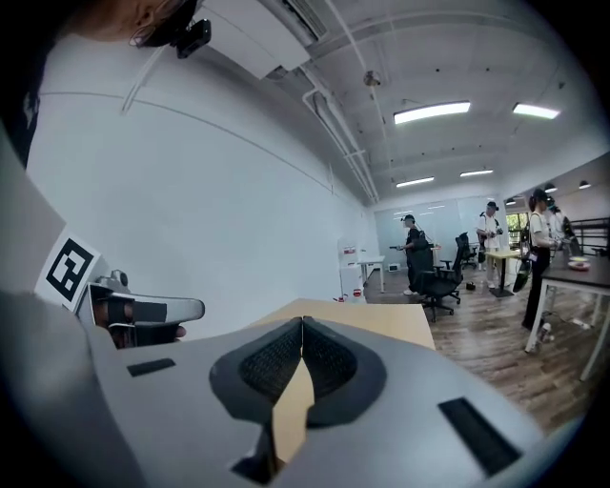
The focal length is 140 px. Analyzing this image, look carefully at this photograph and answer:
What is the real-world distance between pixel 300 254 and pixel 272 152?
0.974 metres

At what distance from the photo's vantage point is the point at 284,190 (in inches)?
49.08

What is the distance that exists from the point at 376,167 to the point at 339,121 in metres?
3.293

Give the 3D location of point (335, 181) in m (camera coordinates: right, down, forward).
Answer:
(0.532, -1.137, 2.451)

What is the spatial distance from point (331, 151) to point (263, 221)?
2.393 m

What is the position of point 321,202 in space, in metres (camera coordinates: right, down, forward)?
(0.216, -0.560, 1.873)

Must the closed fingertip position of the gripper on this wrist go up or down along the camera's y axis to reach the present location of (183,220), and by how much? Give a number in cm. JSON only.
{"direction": "up", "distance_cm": 16.8}

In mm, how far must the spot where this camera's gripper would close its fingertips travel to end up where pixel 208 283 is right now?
749

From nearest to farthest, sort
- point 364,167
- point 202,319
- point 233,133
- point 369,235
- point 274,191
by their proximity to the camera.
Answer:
point 202,319
point 233,133
point 274,191
point 364,167
point 369,235

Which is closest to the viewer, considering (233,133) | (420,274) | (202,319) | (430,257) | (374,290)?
(202,319)

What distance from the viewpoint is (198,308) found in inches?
4.91

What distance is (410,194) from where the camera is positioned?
4039 mm

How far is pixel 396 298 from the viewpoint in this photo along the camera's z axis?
236.2cm

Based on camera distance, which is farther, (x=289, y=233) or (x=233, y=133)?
(x=289, y=233)

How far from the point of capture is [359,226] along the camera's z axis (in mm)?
3719

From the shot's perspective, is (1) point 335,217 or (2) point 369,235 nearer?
(1) point 335,217

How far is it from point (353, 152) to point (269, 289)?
2.294m

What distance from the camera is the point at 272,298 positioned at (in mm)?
1006

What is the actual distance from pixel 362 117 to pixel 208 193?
3.037 metres

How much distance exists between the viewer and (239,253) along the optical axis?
0.829 metres

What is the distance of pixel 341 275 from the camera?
2.152 meters

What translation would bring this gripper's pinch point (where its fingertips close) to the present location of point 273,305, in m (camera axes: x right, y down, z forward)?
(-0.233, 0.399, 0.899)

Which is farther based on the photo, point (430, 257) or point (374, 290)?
point (374, 290)

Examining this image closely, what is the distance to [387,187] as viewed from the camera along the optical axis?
14.311 ft

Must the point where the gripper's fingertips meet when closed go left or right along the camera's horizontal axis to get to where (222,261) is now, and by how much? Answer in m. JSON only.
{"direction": "left", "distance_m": 0.453}

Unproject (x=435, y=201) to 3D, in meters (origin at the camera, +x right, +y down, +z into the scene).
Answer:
(4.213, -1.395, 3.647)

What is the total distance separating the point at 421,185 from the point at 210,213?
562.6cm
